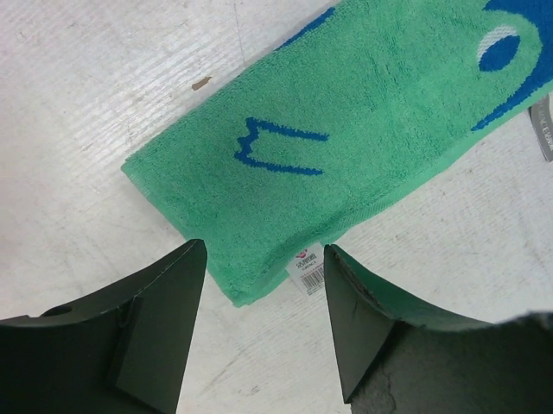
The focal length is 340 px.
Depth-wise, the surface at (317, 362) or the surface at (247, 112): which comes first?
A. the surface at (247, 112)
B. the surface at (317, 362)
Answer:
A
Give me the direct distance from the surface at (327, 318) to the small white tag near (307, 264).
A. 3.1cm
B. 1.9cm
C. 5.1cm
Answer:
C
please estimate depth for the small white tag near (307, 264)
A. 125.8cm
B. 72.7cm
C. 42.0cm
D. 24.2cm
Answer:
D
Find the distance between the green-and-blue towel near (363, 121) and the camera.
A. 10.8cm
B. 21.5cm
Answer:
B
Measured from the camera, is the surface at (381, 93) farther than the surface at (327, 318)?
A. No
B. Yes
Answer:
A
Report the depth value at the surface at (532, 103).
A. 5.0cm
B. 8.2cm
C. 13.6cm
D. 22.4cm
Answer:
D
